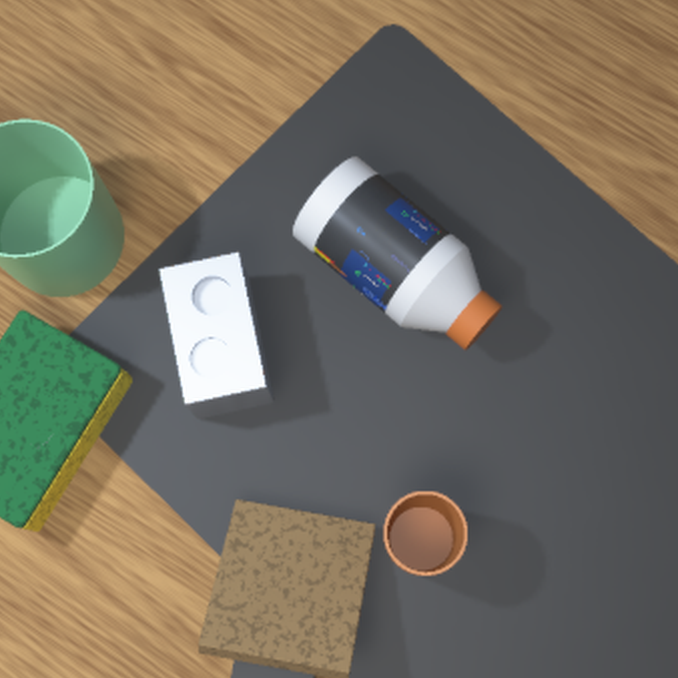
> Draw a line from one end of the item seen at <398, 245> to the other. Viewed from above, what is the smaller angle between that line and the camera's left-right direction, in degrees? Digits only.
41
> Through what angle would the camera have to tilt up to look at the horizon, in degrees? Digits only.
77
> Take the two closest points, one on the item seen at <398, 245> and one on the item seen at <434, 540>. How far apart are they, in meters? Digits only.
0.08
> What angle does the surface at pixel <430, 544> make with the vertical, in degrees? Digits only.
90
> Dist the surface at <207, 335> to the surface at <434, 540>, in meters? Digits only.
0.16
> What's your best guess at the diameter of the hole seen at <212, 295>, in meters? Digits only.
0.02
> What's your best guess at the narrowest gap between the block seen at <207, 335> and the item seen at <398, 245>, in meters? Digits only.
0.03
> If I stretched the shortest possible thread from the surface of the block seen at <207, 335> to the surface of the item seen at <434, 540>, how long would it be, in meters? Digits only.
0.09
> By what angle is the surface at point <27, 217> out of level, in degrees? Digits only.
0
